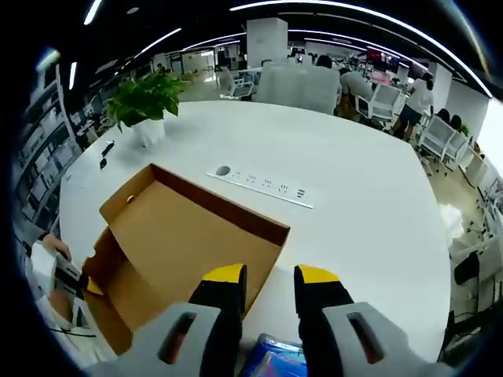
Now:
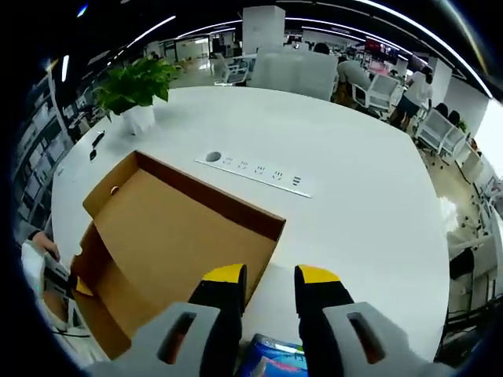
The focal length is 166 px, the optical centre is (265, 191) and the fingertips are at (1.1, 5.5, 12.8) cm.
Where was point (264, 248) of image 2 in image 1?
[269, 253]
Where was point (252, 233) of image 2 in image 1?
[259, 239]
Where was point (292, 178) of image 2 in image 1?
[297, 191]
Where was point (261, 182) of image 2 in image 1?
[267, 195]
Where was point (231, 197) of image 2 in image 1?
[240, 207]
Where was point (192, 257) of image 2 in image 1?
[205, 259]
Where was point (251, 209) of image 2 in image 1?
[258, 217]
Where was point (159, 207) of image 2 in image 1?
[176, 216]
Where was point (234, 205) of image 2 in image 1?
[242, 214]
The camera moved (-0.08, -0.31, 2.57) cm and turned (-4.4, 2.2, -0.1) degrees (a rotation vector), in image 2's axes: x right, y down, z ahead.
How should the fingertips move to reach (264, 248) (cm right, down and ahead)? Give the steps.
Same point in image 1: (269, 253)
Lens distortion: small
Without the rotation = (269, 253) rotated by (4.4, -2.2, 0.1) degrees = (263, 239)
Parallax in y = 239 - 248 = -9 px, too small to triangulate
Depth by eye ≈ 18.3 cm
Right of the camera ≈ -0.1 cm
Down from the camera ≈ 6.6 cm
Offset = (right, down, depth) - fingertips = (-0.1, 6.6, 18.3) - (1.1, 5.5, 12.8) = (-1.2, 1.1, 5.5) cm
Between the fingers? no
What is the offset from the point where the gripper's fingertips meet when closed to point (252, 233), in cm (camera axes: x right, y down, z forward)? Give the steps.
Same point in image 1: (259, 239)
Lens distortion: small
Without the rotation = (259, 239) rotated by (4.4, -2.2, 0.1) degrees = (253, 226)
Parallax in y = 226 - 233 = -7 px, too small to triangulate
Depth by eye ≈ 19.3 cm
Right of the camera ≈ -1.5 cm
Down from the camera ≈ 5.1 cm
Offset = (right, down, depth) - fingertips = (-1.5, 5.1, 19.3) - (1.1, 5.5, 12.8) = (-2.6, -0.4, 6.5) cm
Between the fingers? no
